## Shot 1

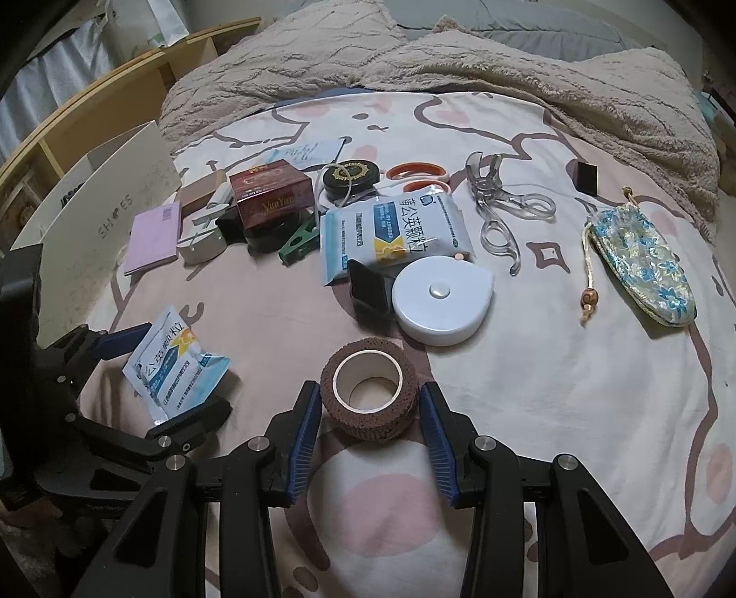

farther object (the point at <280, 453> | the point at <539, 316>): the point at <539, 316>
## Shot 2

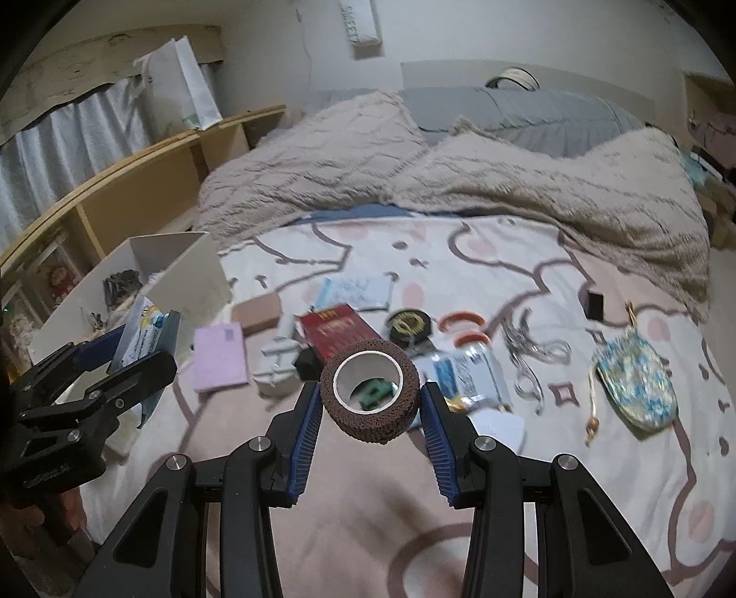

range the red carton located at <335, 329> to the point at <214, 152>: 1132 millimetres
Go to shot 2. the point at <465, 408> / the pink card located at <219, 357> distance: 269 millimetres
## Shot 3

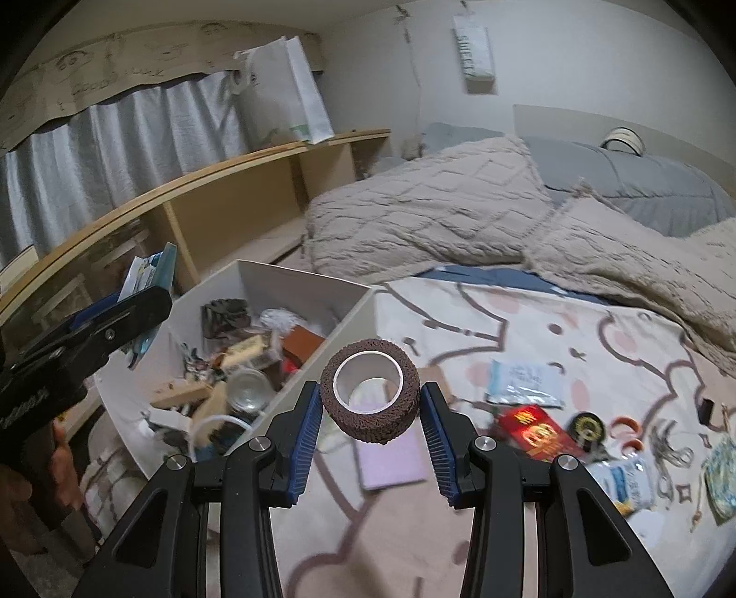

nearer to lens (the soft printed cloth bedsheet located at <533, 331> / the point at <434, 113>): the soft printed cloth bedsheet located at <533, 331>
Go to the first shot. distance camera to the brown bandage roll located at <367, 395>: 132 millimetres
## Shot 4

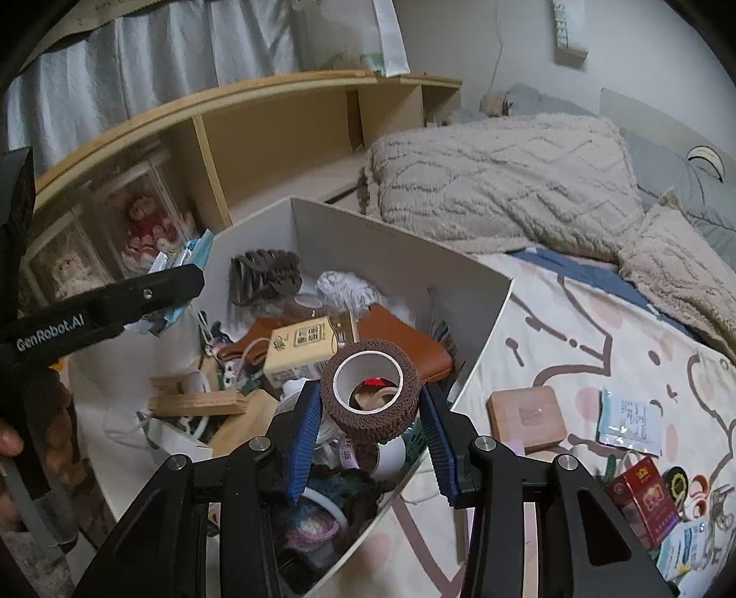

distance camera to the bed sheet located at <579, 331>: 301 millimetres
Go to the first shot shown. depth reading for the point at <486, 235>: 181 millimetres
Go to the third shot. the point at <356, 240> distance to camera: 573 millimetres
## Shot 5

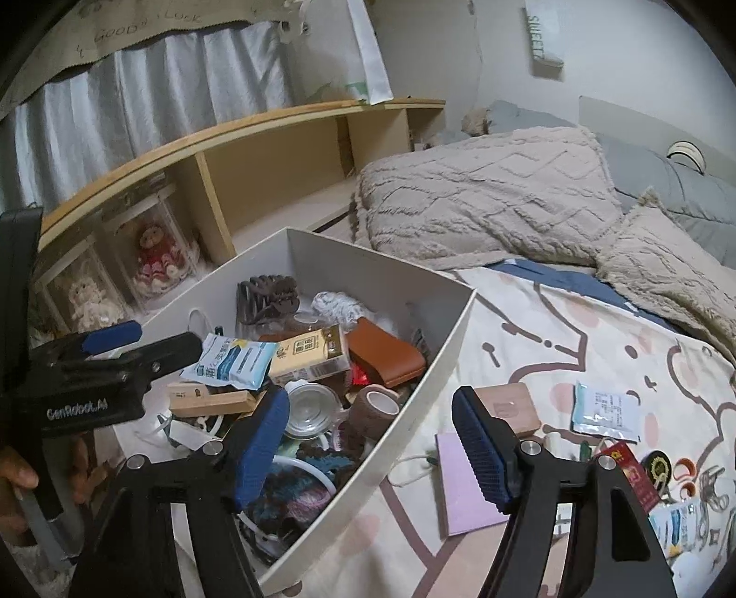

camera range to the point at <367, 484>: 173 millimetres
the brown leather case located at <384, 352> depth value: 271 millimetres
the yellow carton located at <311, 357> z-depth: 248 millimetres
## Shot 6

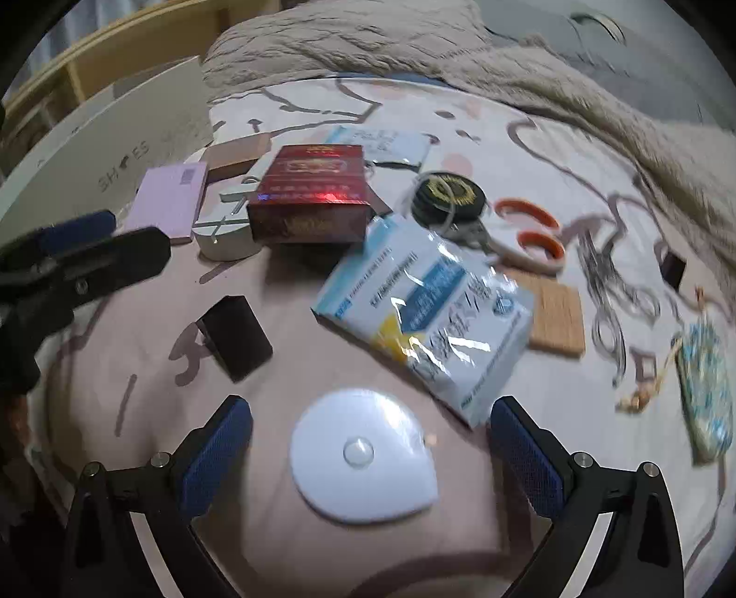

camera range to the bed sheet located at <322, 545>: 80 millimetres
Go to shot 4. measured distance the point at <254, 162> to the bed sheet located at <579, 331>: 812 millimetres
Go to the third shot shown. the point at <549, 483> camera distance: 57 millimetres
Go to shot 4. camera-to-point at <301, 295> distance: 309 millimetres
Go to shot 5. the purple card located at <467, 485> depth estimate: 197 millimetres
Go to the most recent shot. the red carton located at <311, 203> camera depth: 121 millimetres
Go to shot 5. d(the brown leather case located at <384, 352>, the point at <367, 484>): 127 millimetres
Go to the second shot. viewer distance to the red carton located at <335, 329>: 271 millimetres
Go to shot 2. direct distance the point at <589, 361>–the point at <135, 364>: 344 millimetres
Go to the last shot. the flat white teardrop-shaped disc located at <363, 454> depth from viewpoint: 91 millimetres
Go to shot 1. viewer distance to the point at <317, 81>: 486 millimetres
